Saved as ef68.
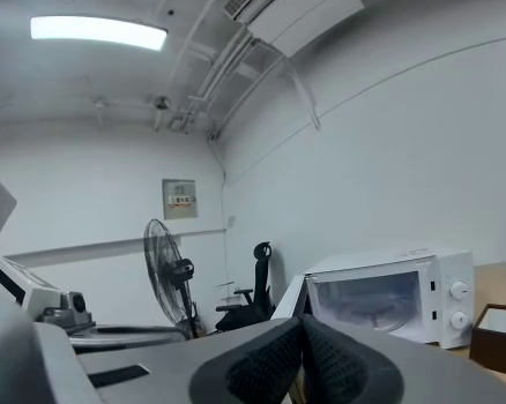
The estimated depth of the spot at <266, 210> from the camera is 212.9 cm.
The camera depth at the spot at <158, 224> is 117.9 cm.
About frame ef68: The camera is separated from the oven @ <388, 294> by 47.6 cm.
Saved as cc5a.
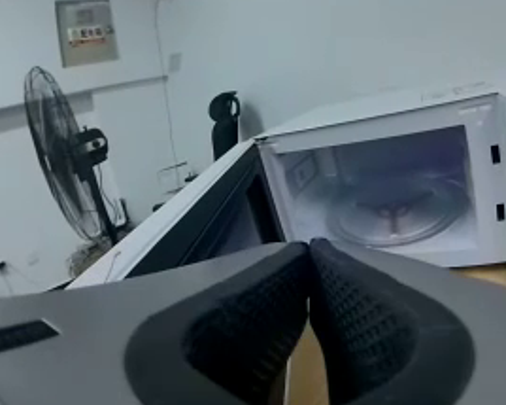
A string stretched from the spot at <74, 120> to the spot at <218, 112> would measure 87.3 cm.
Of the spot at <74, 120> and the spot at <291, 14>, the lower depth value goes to the spot at <74, 120>.
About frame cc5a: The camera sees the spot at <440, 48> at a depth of 85.6 cm.
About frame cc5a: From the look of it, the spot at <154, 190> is 271.0 cm from the camera.
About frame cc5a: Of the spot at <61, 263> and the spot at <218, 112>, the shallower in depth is the spot at <218, 112>.
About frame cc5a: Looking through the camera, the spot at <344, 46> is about 117.2 cm away.
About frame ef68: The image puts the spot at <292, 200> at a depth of 178.3 cm.
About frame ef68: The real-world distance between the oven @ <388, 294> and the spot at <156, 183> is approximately 287.6 cm.
